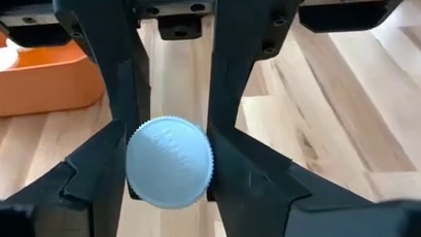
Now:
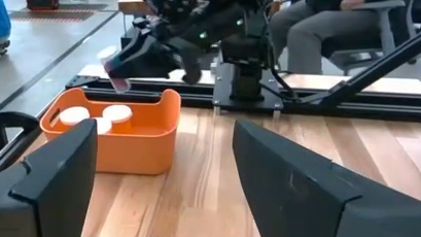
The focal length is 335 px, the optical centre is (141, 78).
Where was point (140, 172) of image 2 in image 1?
[66, 107]
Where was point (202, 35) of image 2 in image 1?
moved
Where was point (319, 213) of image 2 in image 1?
on the gripper
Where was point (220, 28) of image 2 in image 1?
moved
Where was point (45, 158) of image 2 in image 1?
on the gripper
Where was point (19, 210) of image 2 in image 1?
on the gripper
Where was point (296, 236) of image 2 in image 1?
on the gripper
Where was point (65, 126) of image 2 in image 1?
out of view
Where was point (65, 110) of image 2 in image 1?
out of view
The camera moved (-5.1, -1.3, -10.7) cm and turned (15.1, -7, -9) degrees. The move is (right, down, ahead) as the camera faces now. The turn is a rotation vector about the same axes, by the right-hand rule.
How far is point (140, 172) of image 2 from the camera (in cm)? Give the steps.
Same point in image 1: (66, 107)
Lens distortion: small
Corrected for the turn = (66, 107) rotated by (-15.1, 7, 9) degrees = (94, 189)
Shift in x = 94 - 140 = -46 px
Pixels from centre = 94 - 141 = -47 px
Depth = (focal length * move right - pixels from centre * move ahead) / shift = (335 * (-5.1) - (-47) * (-10.7)) / (-46) = (-1708.5 - 502.9) / (-46) = -2211.4 / (-46) = 48.1 cm
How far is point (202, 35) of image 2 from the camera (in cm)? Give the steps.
Same point in image 1: it moved, so can't triangulate
Estimated depth: about 41.5 cm
